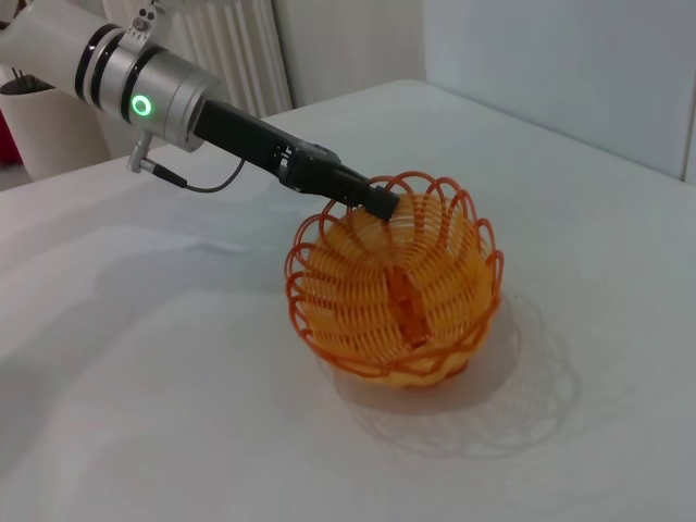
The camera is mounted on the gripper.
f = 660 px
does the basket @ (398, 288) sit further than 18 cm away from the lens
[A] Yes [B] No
A
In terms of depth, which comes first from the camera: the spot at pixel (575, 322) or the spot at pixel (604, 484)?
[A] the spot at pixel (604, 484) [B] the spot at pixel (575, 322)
A
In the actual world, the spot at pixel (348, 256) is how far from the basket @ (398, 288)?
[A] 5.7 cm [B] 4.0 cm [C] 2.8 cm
B
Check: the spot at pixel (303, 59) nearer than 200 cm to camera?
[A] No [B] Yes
B
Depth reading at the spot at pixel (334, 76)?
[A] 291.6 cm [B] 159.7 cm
B
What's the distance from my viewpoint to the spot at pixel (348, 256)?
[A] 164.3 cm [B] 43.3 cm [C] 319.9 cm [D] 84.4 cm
B
